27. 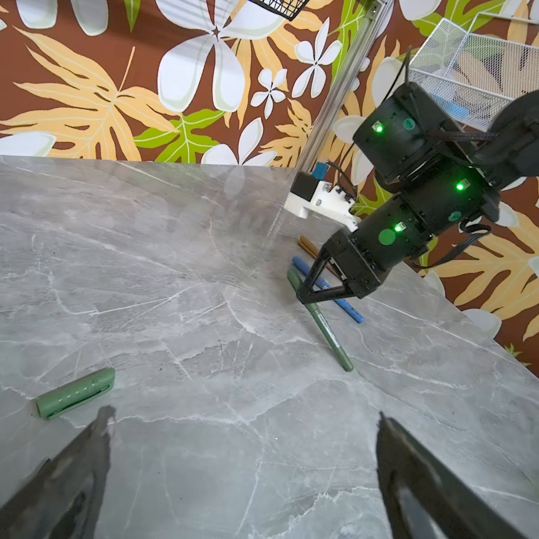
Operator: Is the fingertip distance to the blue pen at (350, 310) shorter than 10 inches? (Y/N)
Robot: N
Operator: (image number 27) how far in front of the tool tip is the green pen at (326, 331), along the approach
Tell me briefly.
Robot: 9.6 inches more.
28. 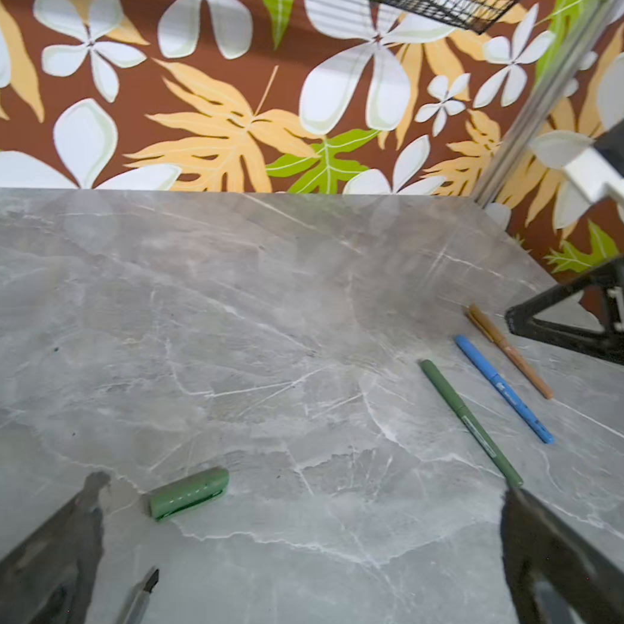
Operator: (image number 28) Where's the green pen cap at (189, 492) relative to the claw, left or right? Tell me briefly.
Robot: My answer: left.
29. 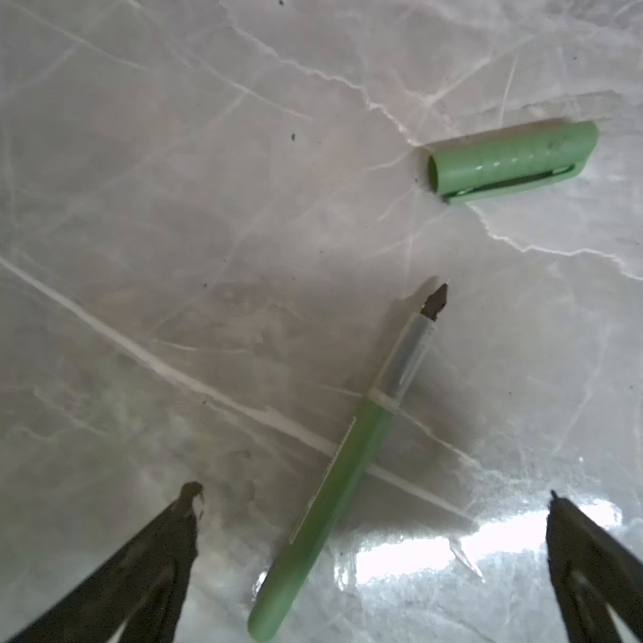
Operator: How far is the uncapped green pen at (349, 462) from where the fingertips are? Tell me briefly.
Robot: Something like 1.0 inches.
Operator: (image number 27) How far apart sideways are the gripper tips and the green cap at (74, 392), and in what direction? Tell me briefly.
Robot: 5.2 inches to the left, roughly.
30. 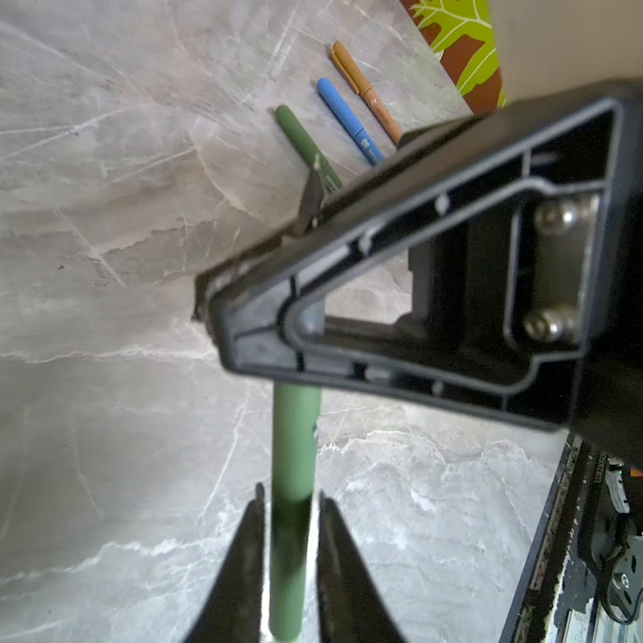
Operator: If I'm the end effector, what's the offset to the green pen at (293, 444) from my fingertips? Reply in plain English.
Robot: To get to the green pen at (293, 444): 0.1 inches to the right, 0.8 inches up and 0.2 inches forward.
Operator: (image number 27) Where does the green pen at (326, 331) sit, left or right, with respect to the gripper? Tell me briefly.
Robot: Right, no doubt.
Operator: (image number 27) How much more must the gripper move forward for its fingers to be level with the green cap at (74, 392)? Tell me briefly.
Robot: About 4.4 inches, forward only.
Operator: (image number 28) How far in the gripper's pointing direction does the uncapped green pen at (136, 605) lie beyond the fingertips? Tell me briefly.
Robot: About 3.0 inches along the axis.
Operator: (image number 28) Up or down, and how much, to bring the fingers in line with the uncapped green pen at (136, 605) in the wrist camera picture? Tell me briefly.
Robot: The uncapped green pen at (136, 605) is 7.2 inches down.
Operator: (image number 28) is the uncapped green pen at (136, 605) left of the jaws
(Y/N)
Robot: Y
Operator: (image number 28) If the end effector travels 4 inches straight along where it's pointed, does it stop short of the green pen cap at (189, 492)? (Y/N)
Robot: Y
